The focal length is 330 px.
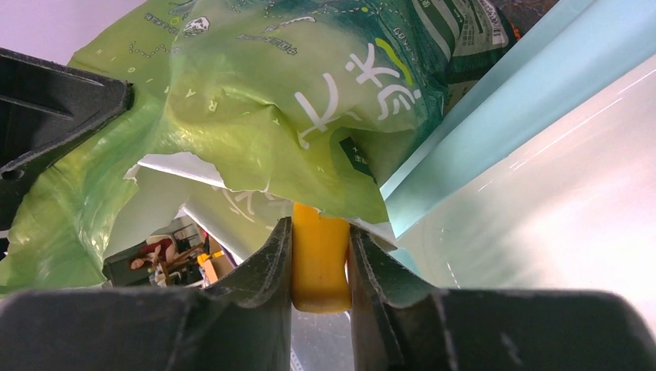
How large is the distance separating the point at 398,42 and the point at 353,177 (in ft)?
0.194

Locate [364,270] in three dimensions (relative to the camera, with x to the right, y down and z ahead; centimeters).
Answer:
(1.0, 2.2, 8.8)

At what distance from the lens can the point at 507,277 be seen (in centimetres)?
27.2

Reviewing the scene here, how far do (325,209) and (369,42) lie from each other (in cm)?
6.4

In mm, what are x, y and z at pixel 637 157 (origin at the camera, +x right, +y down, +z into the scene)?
(174, -16, 185)

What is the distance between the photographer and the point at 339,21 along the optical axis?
0.122 meters

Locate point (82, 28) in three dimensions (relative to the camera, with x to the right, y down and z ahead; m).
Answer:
(-0.401, -0.259, 0.542)

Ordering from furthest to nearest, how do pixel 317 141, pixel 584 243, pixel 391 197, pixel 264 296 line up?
1. pixel 584 243
2. pixel 391 197
3. pixel 317 141
4. pixel 264 296

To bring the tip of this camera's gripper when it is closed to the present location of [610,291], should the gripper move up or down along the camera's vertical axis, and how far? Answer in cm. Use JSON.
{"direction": "down", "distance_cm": 5.0}

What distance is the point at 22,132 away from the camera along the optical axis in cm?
17.8

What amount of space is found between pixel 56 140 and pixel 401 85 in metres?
0.175

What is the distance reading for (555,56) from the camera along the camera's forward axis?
0.256ft

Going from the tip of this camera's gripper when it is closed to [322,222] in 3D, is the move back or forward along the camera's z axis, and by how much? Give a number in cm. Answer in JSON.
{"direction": "back", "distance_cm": 3.2}

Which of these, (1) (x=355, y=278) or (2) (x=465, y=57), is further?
(2) (x=465, y=57)

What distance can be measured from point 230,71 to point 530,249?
0.247 m

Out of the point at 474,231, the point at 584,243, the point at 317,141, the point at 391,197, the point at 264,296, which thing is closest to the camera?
the point at 264,296

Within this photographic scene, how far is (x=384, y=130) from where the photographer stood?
0.124 metres

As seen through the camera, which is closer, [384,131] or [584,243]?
[384,131]

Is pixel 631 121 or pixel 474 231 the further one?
pixel 474 231

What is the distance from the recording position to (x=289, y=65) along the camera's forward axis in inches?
4.52

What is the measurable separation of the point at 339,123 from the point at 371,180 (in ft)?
0.082

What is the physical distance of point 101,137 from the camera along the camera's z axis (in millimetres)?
173

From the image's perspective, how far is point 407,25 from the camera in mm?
146

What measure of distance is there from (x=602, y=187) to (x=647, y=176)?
2.2cm

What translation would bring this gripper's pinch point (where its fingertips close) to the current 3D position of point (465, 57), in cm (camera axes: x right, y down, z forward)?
(7.8, -8.8, 3.3)

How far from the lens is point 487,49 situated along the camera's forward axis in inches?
7.44

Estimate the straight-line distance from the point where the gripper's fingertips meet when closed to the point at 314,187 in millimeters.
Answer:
43
